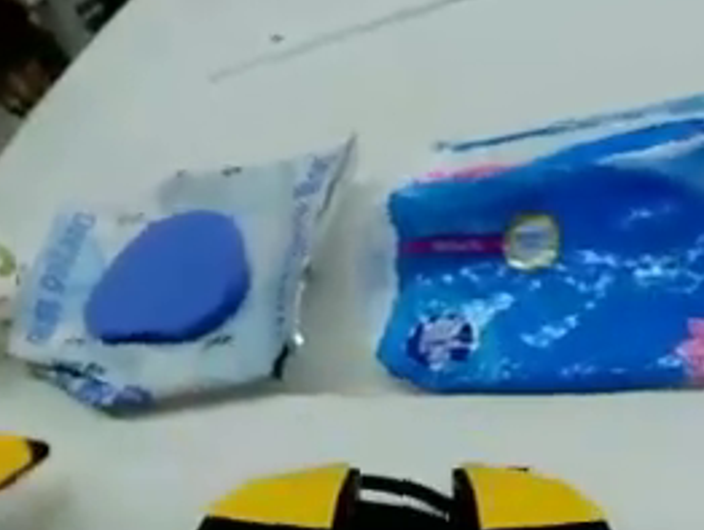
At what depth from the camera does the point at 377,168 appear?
256 millimetres

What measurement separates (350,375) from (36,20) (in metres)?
4.186

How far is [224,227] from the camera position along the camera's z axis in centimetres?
26.2

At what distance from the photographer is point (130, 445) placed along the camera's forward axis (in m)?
0.225

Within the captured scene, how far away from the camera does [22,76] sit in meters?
3.447

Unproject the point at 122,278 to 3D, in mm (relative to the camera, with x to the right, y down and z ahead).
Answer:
(-119, 9, 280)

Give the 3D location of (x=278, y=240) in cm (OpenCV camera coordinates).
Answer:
(-3.1, -1.0, 23.8)

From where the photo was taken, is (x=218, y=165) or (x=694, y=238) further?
(x=218, y=165)

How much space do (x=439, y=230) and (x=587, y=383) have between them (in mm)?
70

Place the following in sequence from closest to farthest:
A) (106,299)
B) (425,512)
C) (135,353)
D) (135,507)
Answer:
(425,512) < (135,507) < (135,353) < (106,299)

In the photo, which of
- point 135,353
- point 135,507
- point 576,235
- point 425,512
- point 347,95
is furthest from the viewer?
point 347,95

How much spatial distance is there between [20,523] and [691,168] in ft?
1.047

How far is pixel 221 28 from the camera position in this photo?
1.652ft

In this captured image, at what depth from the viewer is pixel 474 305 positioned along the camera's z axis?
0.181 metres

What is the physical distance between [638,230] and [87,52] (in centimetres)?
88.9

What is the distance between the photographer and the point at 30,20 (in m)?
3.277

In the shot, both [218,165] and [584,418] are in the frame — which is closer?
[584,418]

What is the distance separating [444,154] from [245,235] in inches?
3.75

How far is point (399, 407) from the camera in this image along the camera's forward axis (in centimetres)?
17.8

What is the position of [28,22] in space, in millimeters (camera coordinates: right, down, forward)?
(-2321, -1610, 3279)

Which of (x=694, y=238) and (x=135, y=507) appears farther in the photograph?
(x=135, y=507)

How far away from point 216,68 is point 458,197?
32.8 cm

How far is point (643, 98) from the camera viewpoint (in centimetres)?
20.1
